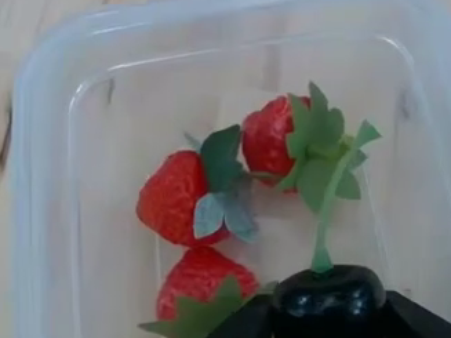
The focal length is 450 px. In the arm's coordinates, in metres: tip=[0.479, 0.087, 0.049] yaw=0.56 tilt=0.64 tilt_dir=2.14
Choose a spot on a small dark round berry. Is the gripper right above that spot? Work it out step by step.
Small dark round berry: pixel (328, 317)
Going straight down, the gripper lands at: (324, 313)
Error right in the image ≈ -0.001 m
Error up in the image ≈ -0.003 m
Image right, in the arm's axes = (cos(yaw), sin(yaw)) = (cos(0.56), sin(0.56)) = (0.847, 0.531)
Image up, in the arm's axes = (-sin(yaw), cos(yaw)) = (-0.531, 0.847)
Move = error right * image right + error up * image up = -0.001 * (0.847, 0.531) + (-0.003) * (-0.531, 0.847) = (0.001, -0.003) m
Goal = tip + move = (0.479, 0.087) + (0.001, -0.003) = (0.480, 0.084) m
Length of the move = sqrt(0.001^2 + (-0.003)^2) = 0.003 m
Lined up (within 0.02 m)? 0.003 < 0.02, so yes
